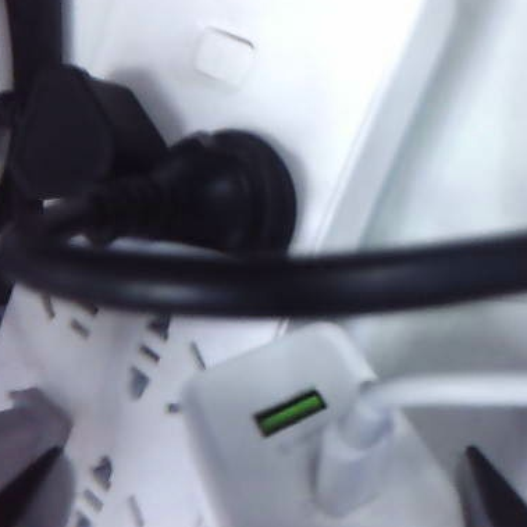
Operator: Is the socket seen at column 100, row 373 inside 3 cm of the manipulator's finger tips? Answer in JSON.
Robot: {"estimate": false}
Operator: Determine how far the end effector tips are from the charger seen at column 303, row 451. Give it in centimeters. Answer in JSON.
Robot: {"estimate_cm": 0.6}
